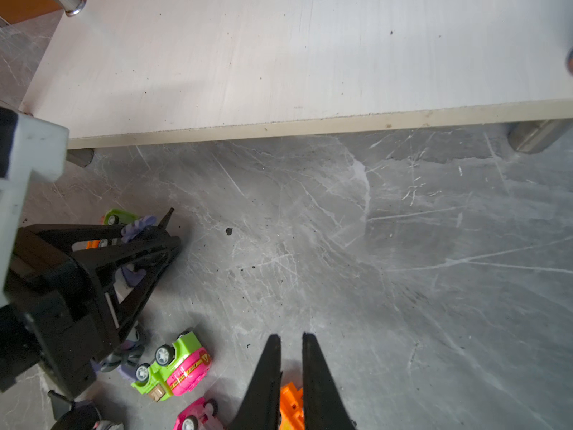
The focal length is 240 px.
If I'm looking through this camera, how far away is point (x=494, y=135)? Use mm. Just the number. 185
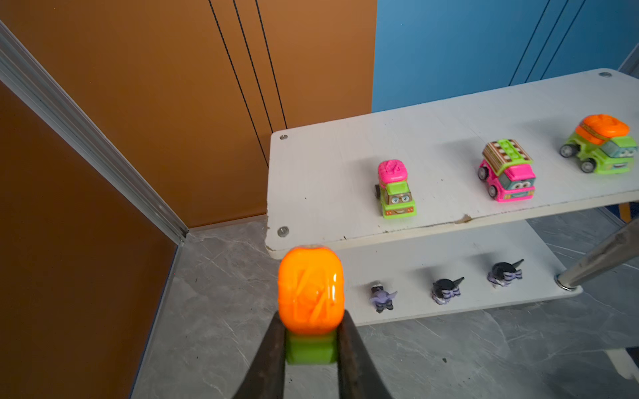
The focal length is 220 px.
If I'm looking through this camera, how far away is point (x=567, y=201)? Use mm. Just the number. 202
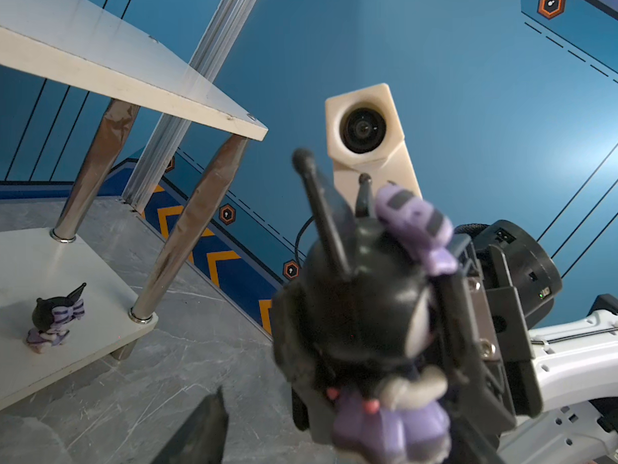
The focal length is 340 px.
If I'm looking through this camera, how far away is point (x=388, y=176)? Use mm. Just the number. 163
